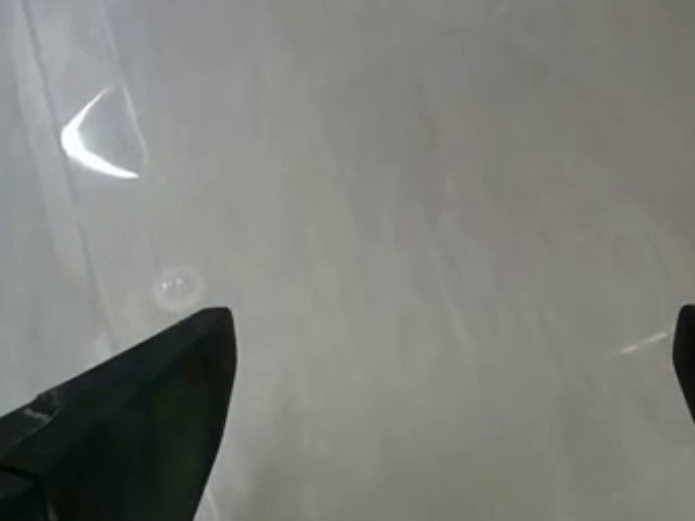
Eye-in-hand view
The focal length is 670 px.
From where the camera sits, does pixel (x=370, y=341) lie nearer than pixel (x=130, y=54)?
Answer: yes
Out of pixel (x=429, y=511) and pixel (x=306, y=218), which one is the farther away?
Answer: pixel (x=306, y=218)
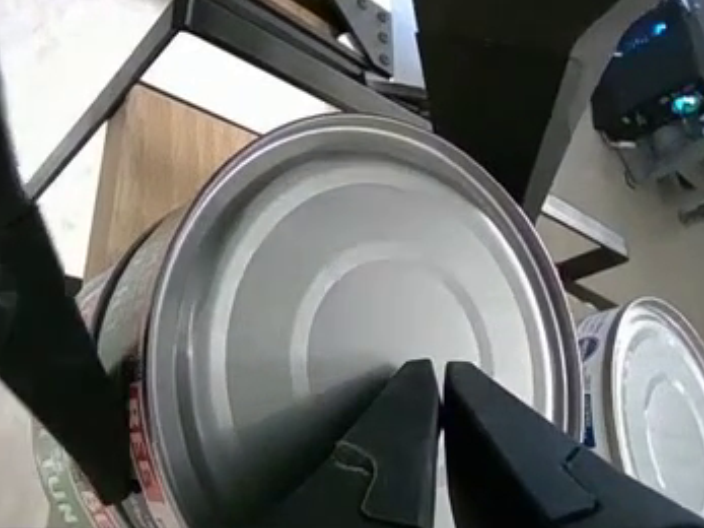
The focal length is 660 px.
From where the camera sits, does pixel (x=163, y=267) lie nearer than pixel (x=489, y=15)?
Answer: yes
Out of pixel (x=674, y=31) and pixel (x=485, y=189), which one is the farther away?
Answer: pixel (x=674, y=31)
